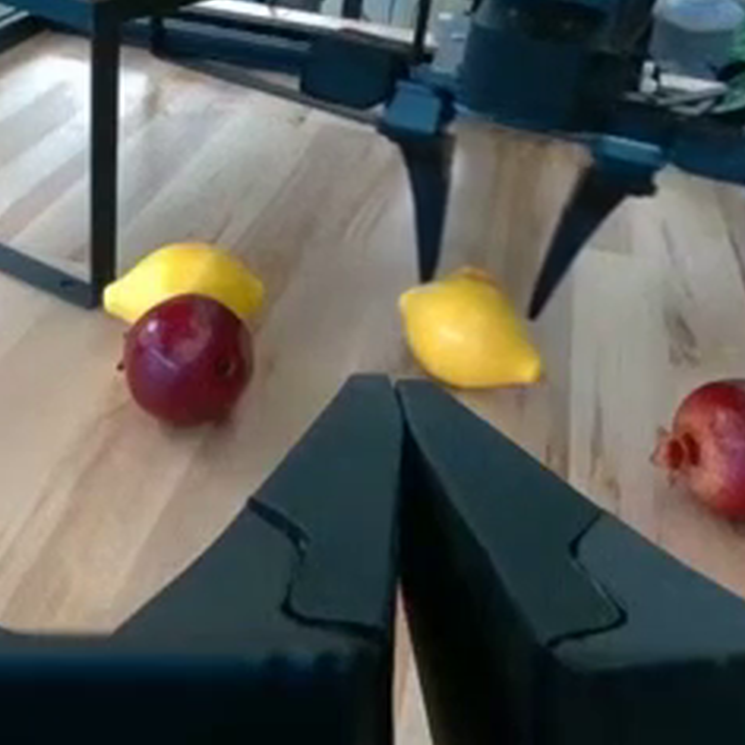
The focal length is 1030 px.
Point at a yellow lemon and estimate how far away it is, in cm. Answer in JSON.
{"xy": [465, 333], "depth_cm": 41.3}
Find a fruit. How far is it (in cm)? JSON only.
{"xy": [733, 449], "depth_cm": 35.5}
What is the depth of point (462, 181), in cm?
63.5
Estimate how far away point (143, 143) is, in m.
0.634
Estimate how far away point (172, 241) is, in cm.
52.0
